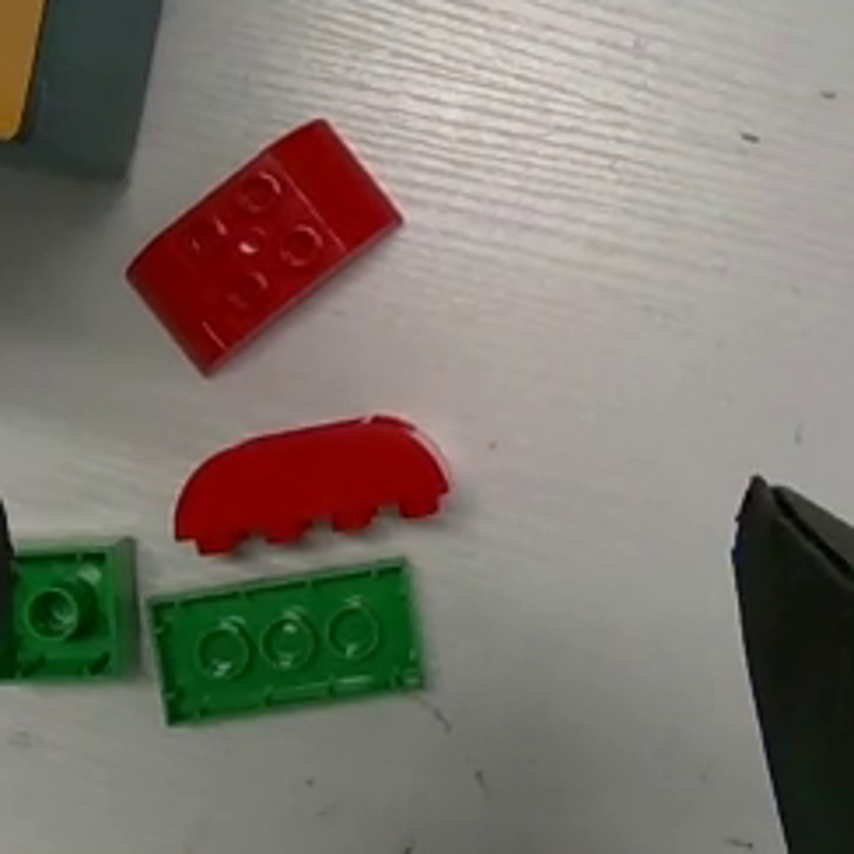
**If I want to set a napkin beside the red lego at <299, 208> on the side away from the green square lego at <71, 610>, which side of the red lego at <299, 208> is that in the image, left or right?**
right

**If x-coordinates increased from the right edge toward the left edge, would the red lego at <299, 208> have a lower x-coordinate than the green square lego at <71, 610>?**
yes

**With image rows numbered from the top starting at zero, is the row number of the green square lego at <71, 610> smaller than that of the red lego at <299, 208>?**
no

